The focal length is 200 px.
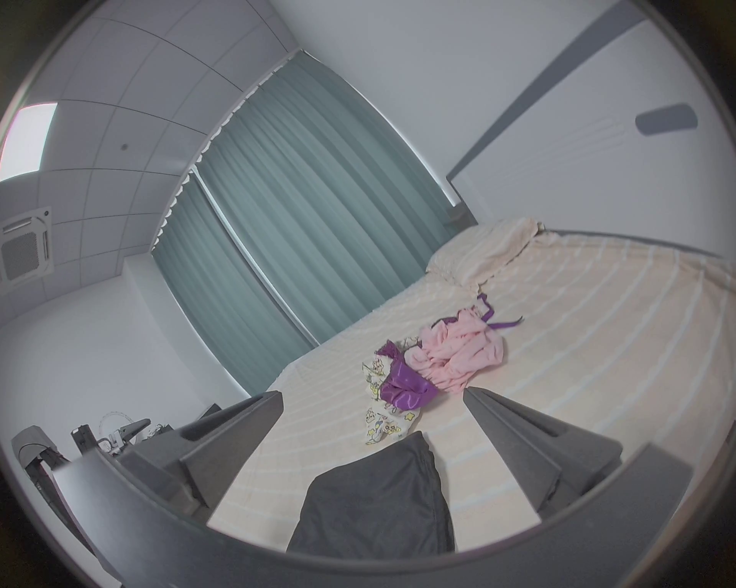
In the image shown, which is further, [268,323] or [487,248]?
[268,323]

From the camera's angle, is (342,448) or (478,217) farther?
(478,217)

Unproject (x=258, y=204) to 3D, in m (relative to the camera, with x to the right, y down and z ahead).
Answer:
(-1.041, -0.858, 1.660)

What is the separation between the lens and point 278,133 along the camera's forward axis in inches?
56.81

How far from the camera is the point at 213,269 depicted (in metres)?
1.922

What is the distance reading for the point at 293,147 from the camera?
1472 mm

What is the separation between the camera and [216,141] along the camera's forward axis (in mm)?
1497

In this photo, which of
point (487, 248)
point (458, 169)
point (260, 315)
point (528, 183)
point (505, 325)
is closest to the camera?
point (505, 325)

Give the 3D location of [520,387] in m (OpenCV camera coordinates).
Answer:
(0.279, 0.169, 0.287)

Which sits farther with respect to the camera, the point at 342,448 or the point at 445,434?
the point at 342,448

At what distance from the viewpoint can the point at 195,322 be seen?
7.174 feet

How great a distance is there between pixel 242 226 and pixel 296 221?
63.1 cm

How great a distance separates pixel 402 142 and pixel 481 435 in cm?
183.8

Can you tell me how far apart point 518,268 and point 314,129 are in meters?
1.870

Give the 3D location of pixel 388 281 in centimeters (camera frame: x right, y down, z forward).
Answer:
(18.4, -11.1, 172.7)

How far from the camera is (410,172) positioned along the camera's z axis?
1445 millimetres

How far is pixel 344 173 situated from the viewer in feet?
4.938

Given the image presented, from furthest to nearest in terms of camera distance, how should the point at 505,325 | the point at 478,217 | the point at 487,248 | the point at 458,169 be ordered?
the point at 478,217, the point at 458,169, the point at 487,248, the point at 505,325

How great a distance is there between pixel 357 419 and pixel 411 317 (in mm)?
507

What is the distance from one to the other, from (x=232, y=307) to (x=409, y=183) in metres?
2.245

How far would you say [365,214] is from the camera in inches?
62.43

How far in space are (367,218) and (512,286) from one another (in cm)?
129.8

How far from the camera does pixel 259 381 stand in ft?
7.513
